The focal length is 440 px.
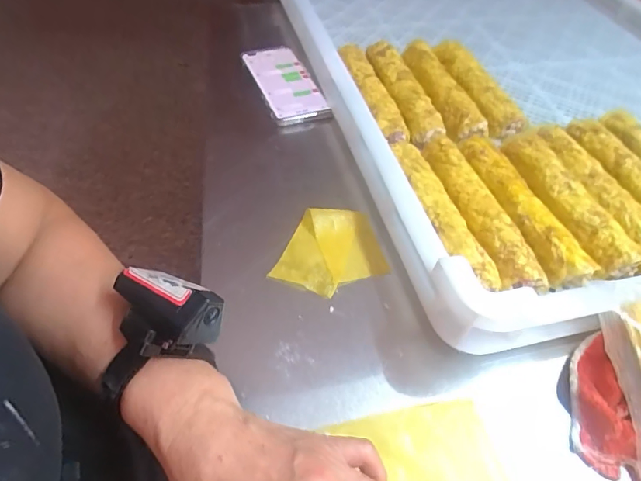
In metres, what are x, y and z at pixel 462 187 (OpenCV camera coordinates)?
(0.140, -0.053, 0.437)

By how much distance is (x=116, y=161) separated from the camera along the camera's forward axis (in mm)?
1636

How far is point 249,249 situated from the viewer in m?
0.421

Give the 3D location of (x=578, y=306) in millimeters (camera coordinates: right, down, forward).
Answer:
(199, 51, 340)

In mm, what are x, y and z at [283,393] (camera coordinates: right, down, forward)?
(-29, 119, 343)

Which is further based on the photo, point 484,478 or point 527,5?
point 527,5

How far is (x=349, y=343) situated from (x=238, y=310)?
0.097 metres

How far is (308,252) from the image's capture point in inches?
16.47

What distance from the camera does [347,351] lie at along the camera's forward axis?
0.356 metres

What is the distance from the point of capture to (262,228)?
0.444m

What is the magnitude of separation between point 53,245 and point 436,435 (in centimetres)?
30.0

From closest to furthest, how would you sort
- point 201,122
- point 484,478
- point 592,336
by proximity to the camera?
point 484,478, point 592,336, point 201,122

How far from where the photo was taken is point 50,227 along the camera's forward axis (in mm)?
316

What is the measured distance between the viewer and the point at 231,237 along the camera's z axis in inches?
16.95

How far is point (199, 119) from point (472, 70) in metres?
1.291

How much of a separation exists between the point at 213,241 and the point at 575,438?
1.111 ft

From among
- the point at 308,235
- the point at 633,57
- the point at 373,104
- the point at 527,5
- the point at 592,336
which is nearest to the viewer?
the point at 592,336

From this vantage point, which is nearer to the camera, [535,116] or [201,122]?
[535,116]

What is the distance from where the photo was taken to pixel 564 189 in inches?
17.34

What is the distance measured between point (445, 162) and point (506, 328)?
0.664 feet

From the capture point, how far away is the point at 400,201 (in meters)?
0.415

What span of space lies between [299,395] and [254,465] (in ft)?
0.365

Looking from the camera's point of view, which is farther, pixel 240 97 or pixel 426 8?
pixel 426 8
